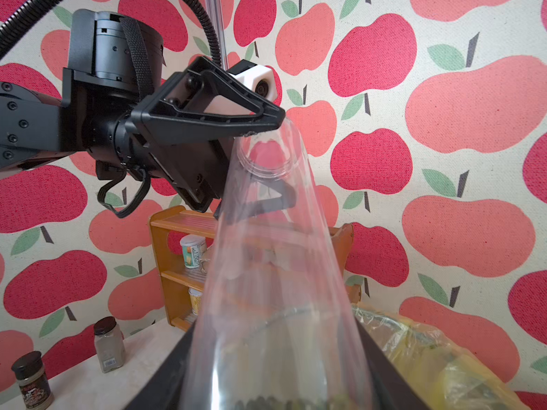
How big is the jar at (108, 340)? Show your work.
True size ≈ 11.4 cm
Opposite edges: (102, 318), (116, 368)
Apparent size = sqrt((116 - 102)^2 + (368 - 318)^2) = 52 px
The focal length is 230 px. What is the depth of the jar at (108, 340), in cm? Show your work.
Depth = focal length * true size / apparent size = 230 * 11.4 / 52 = 50.4 cm
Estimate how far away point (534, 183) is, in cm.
35.5
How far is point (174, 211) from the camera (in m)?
0.644
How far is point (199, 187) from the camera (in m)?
0.172
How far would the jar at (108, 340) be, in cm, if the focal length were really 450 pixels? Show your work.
Depth = focal length * true size / apparent size = 450 * 11.4 / 52 = 98.7 cm
